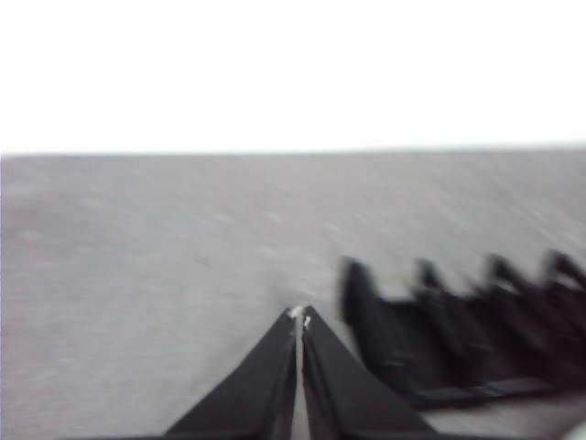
Compute the depth of the rack located at <458, 340> in camera coordinates.
[A] 16.4 centimetres
[B] 35.3 centimetres
[C] 76.1 centimetres
[D] 163.8 centimetres
[B]
What's nearer the camera in this picture, point <108, 35> or point <297, 155>?
[A] point <108, 35>
[B] point <297, 155>
[A]
camera to point <400, 111> distance pls
[A] 18.2 centimetres
[B] 147.9 centimetres
[C] 73.6 centimetres
[D] 36.6 centimetres
[C]
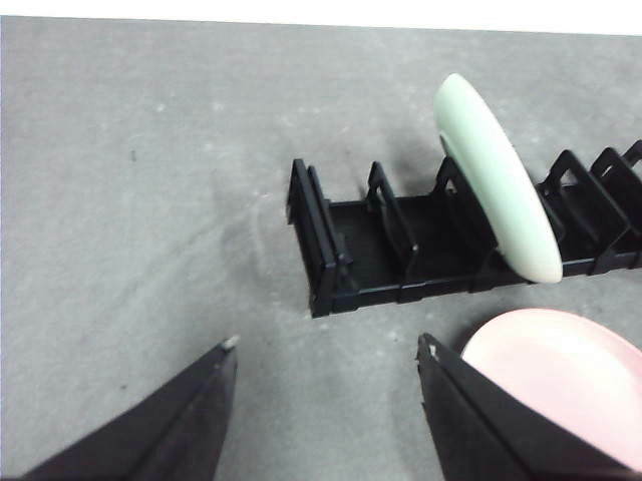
Compute the depth of point <15, 177> in camera coordinates.
[A] 85.0 centimetres
[B] 44.0 centimetres
[B]
What's nearer the camera in this picture, the green plate located at <502, 180> or point <288, 47>?
[A] point <288, 47>
[B] the green plate located at <502, 180>
[B]
camera to point <337, 122> distance pls
[A] 56.9 centimetres
[B] 35.3 centimetres
[A]
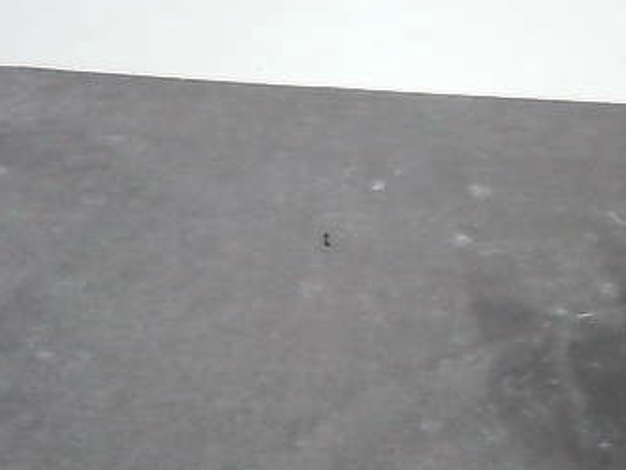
Compute the depth of point <183, 433> in camera coordinates.
[A] 32.3 centimetres
[B] 47.3 centimetres
[C] 69.0 centimetres
[A]
What's nearer the camera in this picture, point <442, 454> or point <87, 6>?
[A] point <87, 6>
[B] point <442, 454>
[B]
camera to point <49, 373> distance pls
[A] 6.2 centimetres
[B] 35.5 centimetres
[C] 19.8 centimetres
[D] 11.1 centimetres
[B]
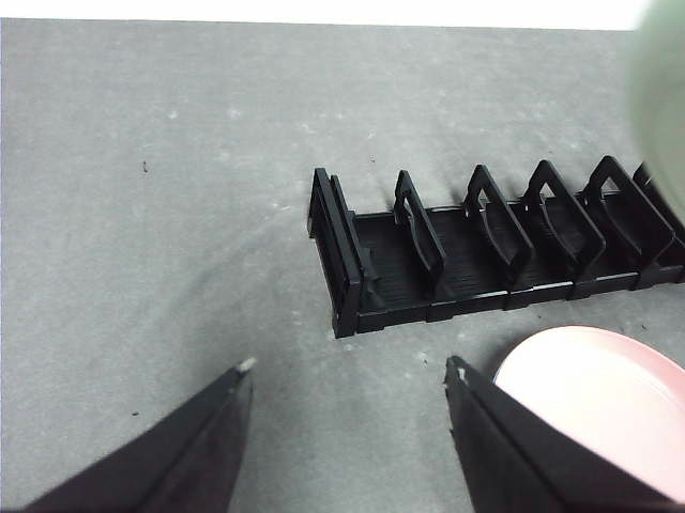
Compute the depth of point <396, 399> in camera coordinates.
[A] 4.9 centimetres
[B] 9.6 centimetres
[C] 18.9 centimetres
[D] 37.2 centimetres
[D]
What's nearer the camera in this picture, the rack located at <483, 251> or the pink plate located at <606, 400>?
[A] the rack
[B] the pink plate
[B]
camera to point <27, 223> distance pls
[A] 42.1 centimetres
[B] 79.0 centimetres
[A]
